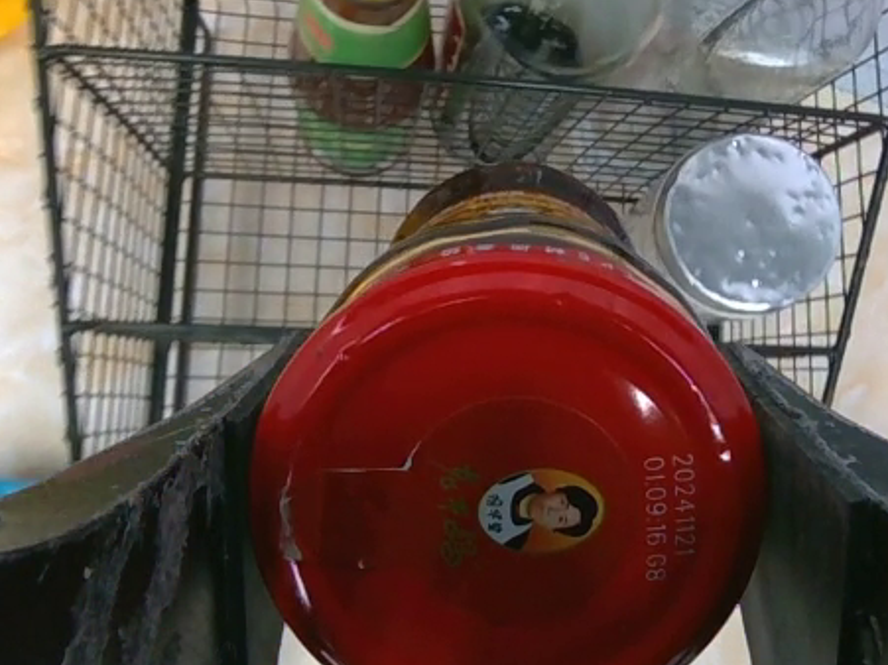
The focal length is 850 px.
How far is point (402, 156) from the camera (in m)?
0.38
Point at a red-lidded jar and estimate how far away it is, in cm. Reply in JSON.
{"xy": [507, 475], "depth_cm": 10.1}
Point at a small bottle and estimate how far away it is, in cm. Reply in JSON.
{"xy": [733, 223], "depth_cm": 26.4}
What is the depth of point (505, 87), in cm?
25.2
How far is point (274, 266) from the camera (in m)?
0.41
